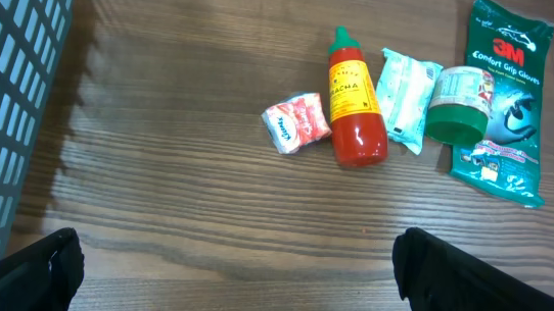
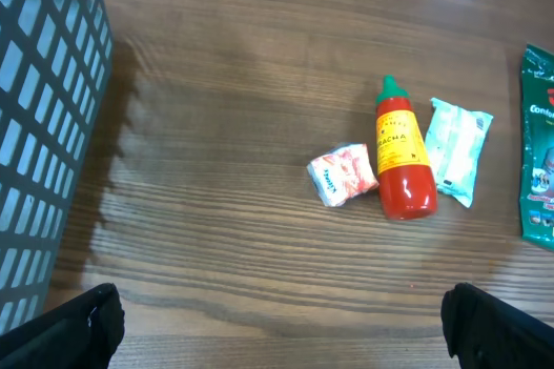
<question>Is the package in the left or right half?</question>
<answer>Right.</answer>
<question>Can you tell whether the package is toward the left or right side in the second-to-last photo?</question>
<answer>Right.</answer>
